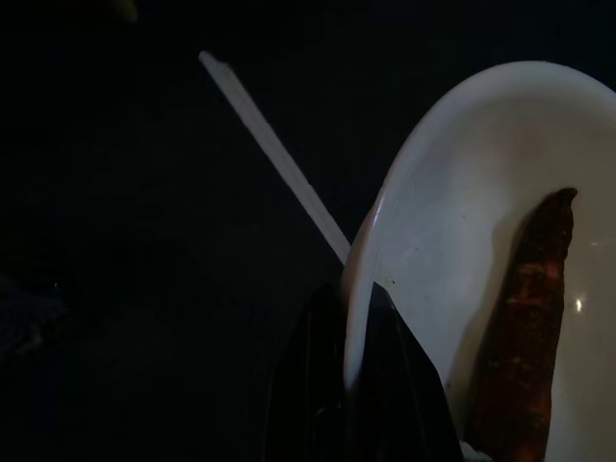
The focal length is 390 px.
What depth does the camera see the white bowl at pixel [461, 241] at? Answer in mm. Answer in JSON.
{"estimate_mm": 132}
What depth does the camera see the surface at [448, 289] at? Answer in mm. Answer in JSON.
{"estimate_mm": 131}
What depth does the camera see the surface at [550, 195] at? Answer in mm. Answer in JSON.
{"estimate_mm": 137}
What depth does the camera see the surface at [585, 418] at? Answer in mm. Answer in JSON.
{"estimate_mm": 144}
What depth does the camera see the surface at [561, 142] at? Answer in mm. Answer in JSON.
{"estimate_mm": 124}
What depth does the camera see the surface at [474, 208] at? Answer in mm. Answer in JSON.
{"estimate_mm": 131}
